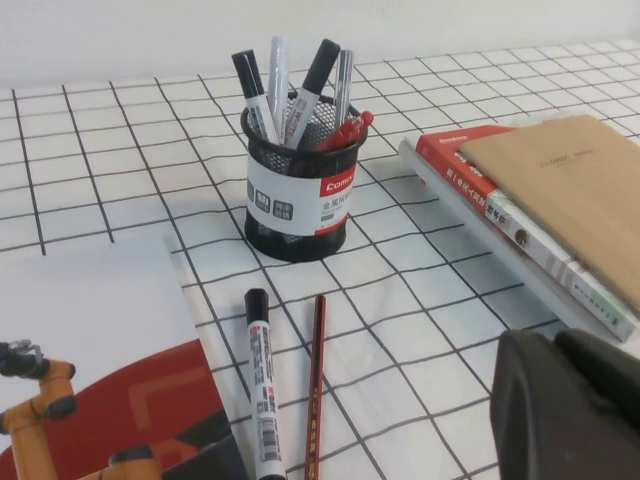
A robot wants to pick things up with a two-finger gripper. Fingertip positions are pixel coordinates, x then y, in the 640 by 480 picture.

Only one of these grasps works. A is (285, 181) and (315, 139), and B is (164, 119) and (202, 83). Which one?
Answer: A

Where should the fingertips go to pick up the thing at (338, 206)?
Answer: [[213, 80], [291, 117]]

